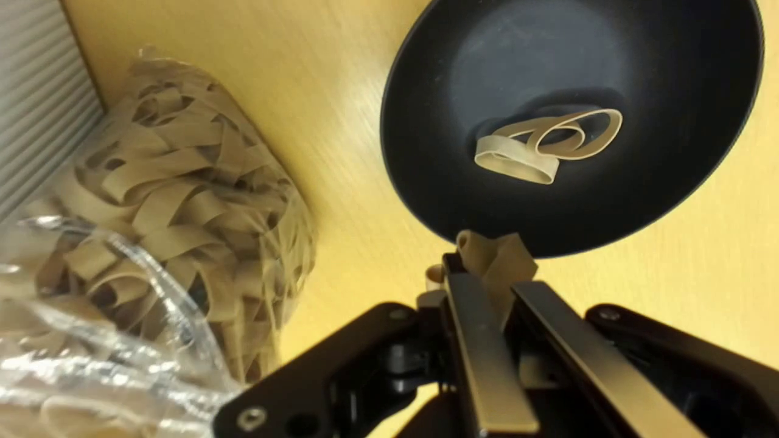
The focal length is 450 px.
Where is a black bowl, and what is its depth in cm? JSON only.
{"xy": [504, 61], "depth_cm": 25.4}
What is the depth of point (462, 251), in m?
0.158
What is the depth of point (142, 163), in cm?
20.2
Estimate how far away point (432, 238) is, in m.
0.349
